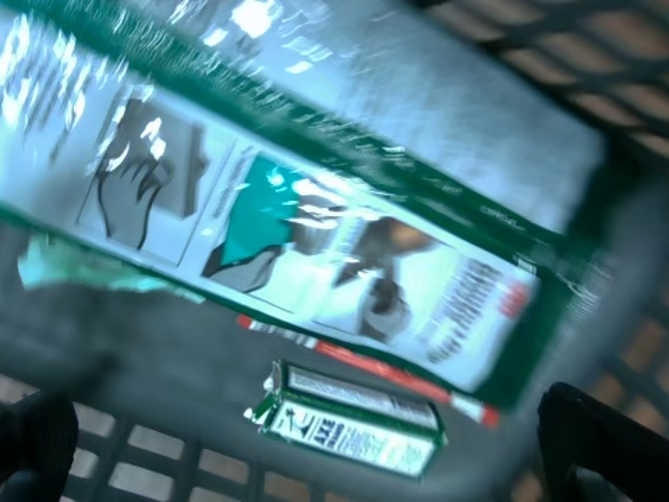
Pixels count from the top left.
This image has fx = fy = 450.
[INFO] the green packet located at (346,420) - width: 0.037 m
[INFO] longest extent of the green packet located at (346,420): 0.096 m
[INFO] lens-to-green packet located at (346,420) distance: 0.225 m
